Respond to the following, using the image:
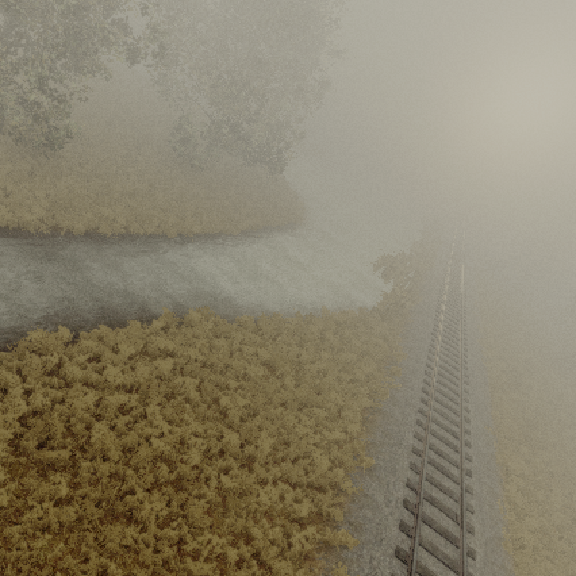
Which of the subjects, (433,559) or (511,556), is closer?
(433,559)

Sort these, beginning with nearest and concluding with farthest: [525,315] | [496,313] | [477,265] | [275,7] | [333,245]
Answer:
1. [275,7]
2. [333,245]
3. [496,313]
4. [525,315]
5. [477,265]

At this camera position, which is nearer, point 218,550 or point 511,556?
point 218,550

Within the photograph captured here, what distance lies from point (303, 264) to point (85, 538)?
23.2 meters

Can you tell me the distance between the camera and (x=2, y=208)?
16.4 metres

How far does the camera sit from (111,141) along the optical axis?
98.0 feet

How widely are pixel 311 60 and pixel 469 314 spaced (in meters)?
23.9

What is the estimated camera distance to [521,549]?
1564cm

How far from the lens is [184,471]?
11.1 m

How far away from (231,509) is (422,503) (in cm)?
643

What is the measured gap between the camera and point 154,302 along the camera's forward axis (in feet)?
57.1

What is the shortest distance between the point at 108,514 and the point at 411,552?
8313 mm

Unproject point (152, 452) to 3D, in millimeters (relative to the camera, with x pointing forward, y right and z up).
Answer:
(11187, -3671, -4423)

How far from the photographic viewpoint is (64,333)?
1278 centimetres

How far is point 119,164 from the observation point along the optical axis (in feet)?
87.1

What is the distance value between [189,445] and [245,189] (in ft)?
88.2

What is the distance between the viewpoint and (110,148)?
29.1 metres

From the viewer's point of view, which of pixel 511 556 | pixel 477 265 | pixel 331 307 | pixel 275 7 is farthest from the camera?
pixel 477 265

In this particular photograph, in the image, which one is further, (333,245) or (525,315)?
(525,315)

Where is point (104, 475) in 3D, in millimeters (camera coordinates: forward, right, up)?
(9995, -4465, -4558)

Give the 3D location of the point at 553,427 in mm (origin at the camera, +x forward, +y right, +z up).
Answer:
(25607, 14859, -7957)

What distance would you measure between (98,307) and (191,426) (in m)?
6.07
